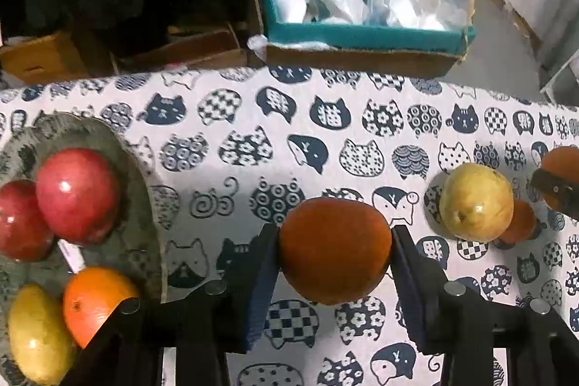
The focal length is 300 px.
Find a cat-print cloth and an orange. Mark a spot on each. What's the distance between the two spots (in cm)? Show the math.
Cat-print cloth: pixel (231, 147), depth ≈ 21.7 cm
Orange: pixel (333, 243), depth ≈ 9.8 cm
Difference in the image plane ≈ 8.5 cm
Depth difference = 21.7 - 9.8 = 11.9 cm
Straight-line distance = √(difference in the image plane² + depth difference²) = √(8.5² + 11.9²) = 14.6 cm
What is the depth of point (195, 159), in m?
0.210
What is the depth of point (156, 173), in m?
0.204
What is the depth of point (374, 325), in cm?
18.9
